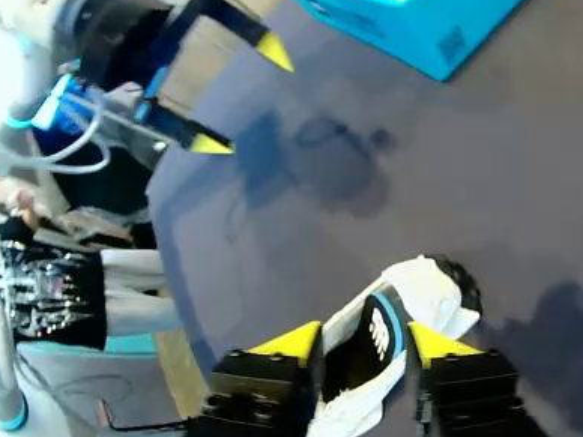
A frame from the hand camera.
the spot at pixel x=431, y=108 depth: 0.345 m
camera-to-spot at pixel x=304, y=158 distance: 0.473 m
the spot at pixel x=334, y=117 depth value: 0.452 m
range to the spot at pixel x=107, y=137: 1.817 m
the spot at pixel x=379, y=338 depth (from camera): 0.253 m
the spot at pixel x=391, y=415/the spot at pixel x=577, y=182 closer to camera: the spot at pixel x=577, y=182
